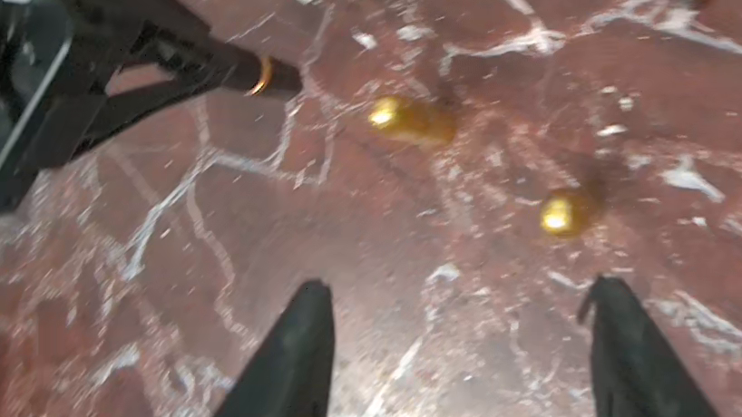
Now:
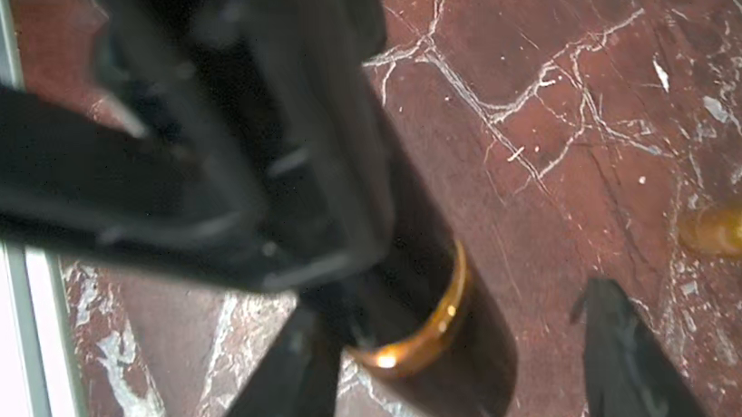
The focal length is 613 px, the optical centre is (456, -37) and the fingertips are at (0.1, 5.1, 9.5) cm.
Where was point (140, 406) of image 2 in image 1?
out of view
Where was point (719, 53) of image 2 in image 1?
out of view
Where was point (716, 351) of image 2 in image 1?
[490, 202]
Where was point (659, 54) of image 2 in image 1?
[356, 26]
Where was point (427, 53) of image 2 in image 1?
[209, 157]
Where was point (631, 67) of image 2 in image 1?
[343, 51]
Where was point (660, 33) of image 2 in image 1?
[350, 10]
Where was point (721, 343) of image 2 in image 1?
[490, 193]
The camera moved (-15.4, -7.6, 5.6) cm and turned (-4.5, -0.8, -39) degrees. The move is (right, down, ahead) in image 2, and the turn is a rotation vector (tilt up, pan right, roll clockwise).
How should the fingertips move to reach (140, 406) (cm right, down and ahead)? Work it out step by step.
Match in image 1: out of view, so can't triangulate
Depth ≈ 26.8 cm
Right of the camera ≈ -13.9 cm
Down from the camera ≈ 18.1 cm
Offset = (right, down, depth) - fingertips = (-13.9, 18.1, 26.8) - (0.1, 5.1, 9.5) = (-14.0, 13.0, 17.3) cm
If I closed now, would that point be between the fingertips? no
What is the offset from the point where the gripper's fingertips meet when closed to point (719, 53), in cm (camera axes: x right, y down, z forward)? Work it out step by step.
Match in image 1: out of view, so can't triangulate
Depth ≈ 30.0 cm
Right of the camera ≈ 12.9 cm
Down from the camera ≈ 4.1 cm
Offset = (right, down, depth) - fingertips = (12.9, 4.1, 30.0) - (0.1, 5.1, 9.5) = (12.8, -1.0, 20.5) cm
If I closed now, would that point be between the fingertips? no
